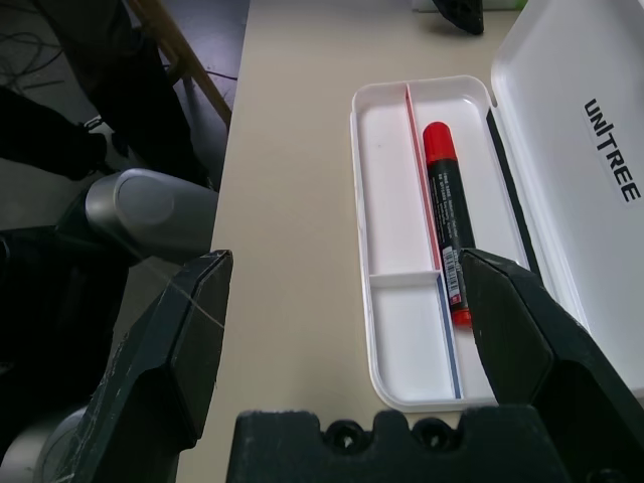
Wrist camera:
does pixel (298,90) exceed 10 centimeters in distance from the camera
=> yes
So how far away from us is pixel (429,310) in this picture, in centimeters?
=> I'd say 19.7 centimeters.
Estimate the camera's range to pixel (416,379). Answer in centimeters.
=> Close to 18.3 centimeters.
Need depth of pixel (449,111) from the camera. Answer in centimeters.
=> 25.1 centimeters.
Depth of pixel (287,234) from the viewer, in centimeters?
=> It's about 23.1 centimeters away.
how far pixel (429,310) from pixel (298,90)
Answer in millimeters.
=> The distance is about 181 millimeters.
